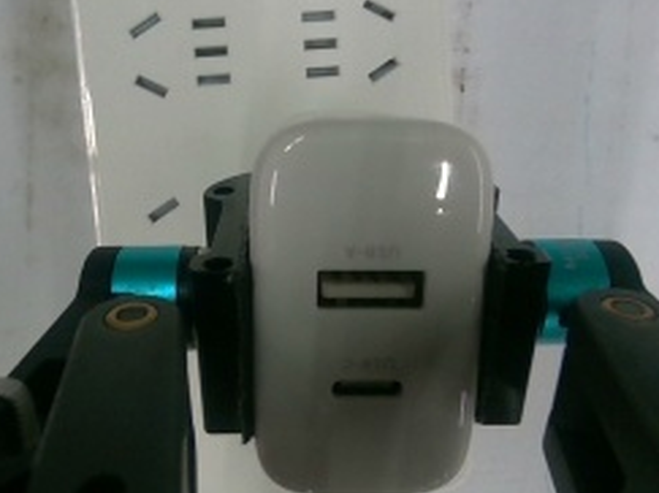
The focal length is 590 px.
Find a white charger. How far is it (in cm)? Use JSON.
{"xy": [372, 193], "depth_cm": 8.7}
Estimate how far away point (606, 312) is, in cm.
7.7
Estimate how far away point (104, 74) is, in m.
0.132
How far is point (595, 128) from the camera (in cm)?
17.1
